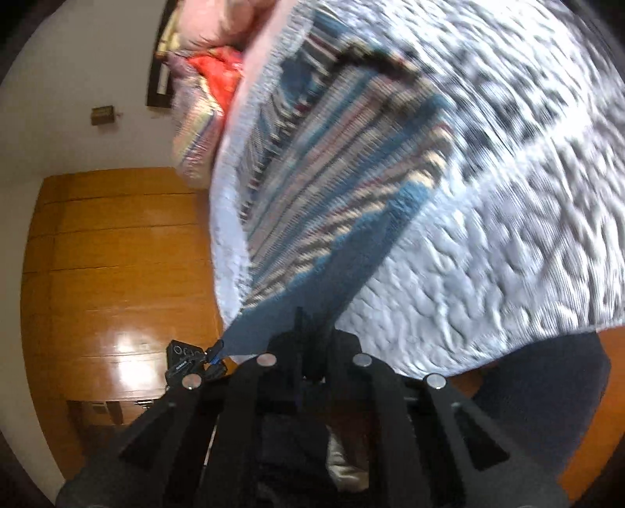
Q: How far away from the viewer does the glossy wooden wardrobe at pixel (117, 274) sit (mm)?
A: About 1580 mm from the camera.
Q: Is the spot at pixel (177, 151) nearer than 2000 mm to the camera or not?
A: Yep
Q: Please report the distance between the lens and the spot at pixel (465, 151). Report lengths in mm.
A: Approximately 145 mm.
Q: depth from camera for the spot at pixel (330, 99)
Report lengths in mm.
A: That's 276 mm.
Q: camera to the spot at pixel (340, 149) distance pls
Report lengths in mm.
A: Roughly 269 mm.
